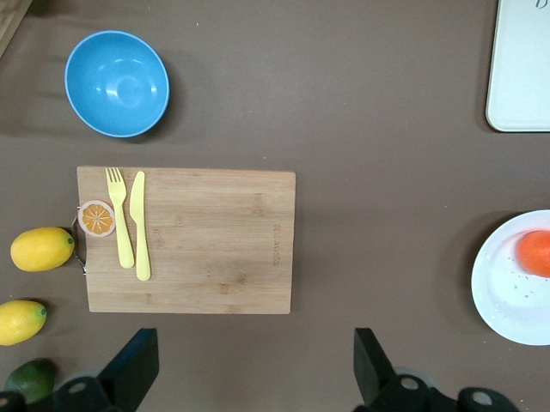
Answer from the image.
Looking down the gripper's axis, how far ahead of the tips is the orange @ (96, 215) in inches? Roughly is fine.
Answer:
13 inches.
How far left or right of the fingertips is the orange @ (96, 215) in inches? Roughly is fine.
Answer:
Left: 10 inches.
